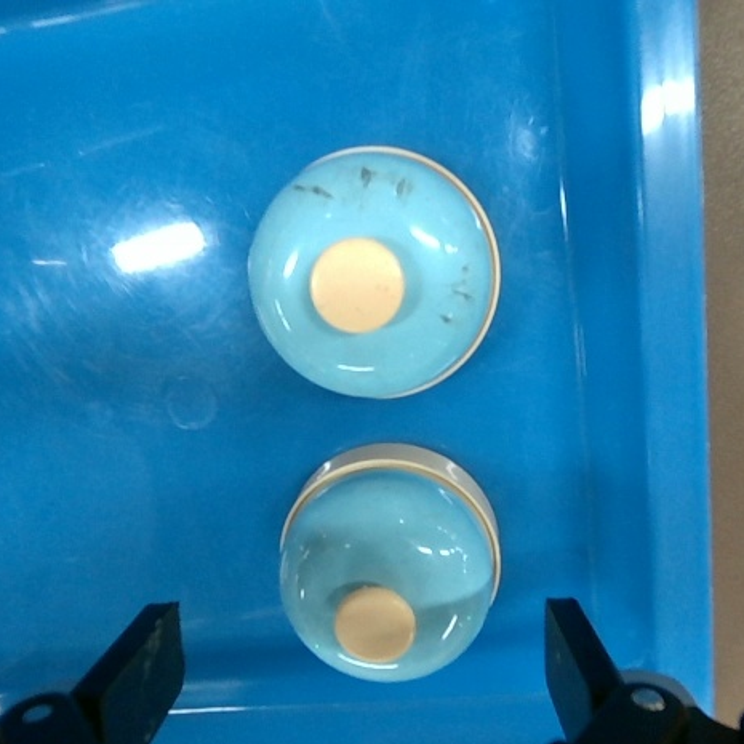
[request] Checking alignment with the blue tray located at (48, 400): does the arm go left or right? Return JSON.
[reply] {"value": "left"}
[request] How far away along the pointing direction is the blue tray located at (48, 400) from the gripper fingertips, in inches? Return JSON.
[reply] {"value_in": 1.2}
